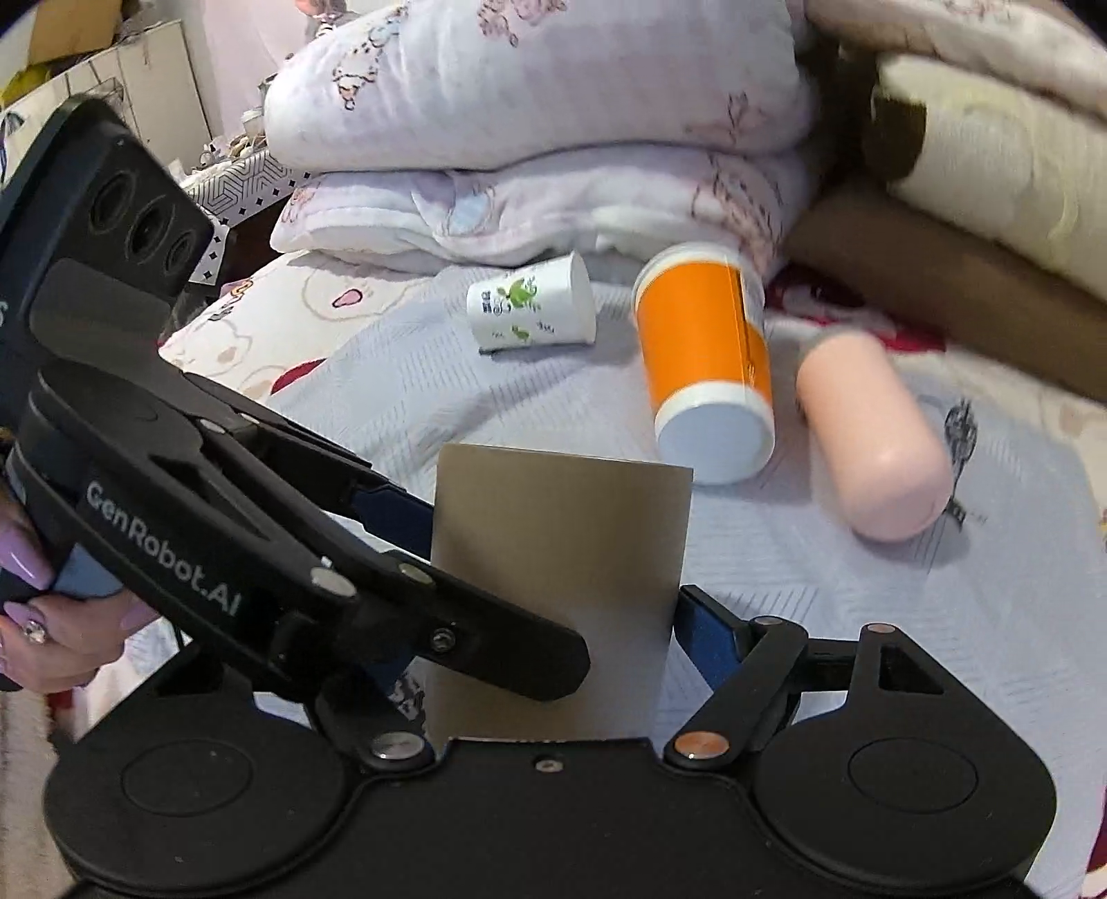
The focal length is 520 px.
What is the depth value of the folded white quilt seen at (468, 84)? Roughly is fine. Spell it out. Thirty-three centimetres.
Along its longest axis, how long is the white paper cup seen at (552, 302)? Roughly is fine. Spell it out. Nine centimetres.
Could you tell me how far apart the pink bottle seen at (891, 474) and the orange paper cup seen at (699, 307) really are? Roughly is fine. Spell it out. Thirteen centimetres.
